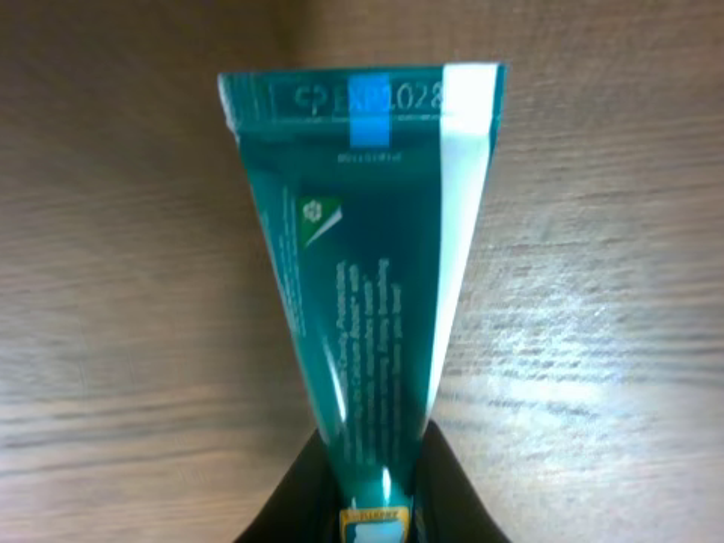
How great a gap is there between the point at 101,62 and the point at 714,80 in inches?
4.97

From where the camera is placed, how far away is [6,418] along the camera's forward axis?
5.40 inches

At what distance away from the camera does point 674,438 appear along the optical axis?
0.147 m

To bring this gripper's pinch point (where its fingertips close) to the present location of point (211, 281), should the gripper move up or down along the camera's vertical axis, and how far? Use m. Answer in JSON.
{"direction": "up", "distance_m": 0.032}

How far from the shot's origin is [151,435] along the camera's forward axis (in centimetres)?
14.1

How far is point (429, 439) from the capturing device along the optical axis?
0.082 meters

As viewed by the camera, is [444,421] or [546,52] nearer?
[546,52]

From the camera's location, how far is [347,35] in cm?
9.6

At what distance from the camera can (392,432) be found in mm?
70

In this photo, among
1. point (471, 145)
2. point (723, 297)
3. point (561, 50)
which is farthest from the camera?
point (723, 297)

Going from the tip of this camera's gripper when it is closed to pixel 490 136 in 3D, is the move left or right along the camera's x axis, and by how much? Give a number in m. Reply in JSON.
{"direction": "right", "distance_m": 0.018}

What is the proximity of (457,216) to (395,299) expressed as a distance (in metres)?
0.014

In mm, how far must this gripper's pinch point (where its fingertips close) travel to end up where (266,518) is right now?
36

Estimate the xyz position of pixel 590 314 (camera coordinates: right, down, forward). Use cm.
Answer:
(5.9, 1.1, 12.7)

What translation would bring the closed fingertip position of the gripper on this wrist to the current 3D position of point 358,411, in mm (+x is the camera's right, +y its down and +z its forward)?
(-1, -15, -25)

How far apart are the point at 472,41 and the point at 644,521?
165mm

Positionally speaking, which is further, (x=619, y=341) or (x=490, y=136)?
(x=619, y=341)

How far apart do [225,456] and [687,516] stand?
15.5cm

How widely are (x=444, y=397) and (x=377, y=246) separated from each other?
8.5 cm

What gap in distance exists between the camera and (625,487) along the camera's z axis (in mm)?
157

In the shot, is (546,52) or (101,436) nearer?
(546,52)

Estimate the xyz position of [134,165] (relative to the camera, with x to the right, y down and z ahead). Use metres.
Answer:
(-0.050, -0.023, 0.106)

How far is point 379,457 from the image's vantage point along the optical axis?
7.1 centimetres

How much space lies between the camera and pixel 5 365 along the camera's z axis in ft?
0.424

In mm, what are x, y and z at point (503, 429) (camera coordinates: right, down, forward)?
(42, 46, 144)

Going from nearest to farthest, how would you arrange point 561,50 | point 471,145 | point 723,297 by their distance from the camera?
point 471,145
point 561,50
point 723,297

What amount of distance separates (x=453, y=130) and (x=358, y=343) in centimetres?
3.2
